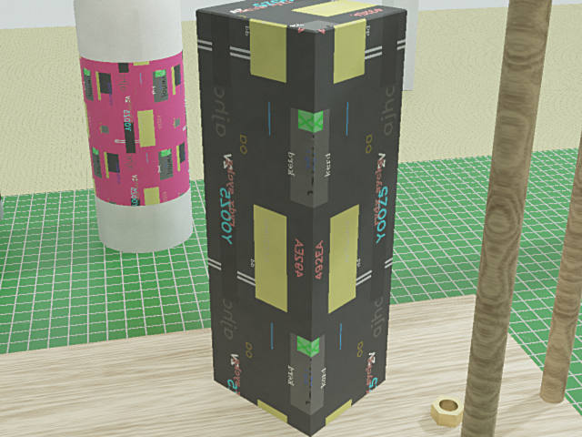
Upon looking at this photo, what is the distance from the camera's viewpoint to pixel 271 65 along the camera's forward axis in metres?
0.361

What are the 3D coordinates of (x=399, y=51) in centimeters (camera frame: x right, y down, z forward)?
(5.2, -8.0, 38.8)

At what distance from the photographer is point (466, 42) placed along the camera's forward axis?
4212 mm

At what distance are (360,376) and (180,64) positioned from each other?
10.89 inches

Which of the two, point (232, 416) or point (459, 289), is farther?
point (459, 289)

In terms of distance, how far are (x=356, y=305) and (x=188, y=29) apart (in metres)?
4.268

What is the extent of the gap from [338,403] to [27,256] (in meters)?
0.302

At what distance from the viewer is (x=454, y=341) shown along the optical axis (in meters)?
0.512

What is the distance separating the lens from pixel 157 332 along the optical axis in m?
0.525

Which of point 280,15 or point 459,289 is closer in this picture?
point 280,15

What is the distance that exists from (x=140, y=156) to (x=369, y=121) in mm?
256

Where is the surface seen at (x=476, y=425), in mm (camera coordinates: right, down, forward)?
(74, 83, 323)

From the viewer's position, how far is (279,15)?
367mm

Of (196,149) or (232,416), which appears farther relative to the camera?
(196,149)

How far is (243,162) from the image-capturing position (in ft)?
1.294

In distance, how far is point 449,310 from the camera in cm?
54.5

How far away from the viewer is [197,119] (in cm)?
303.0
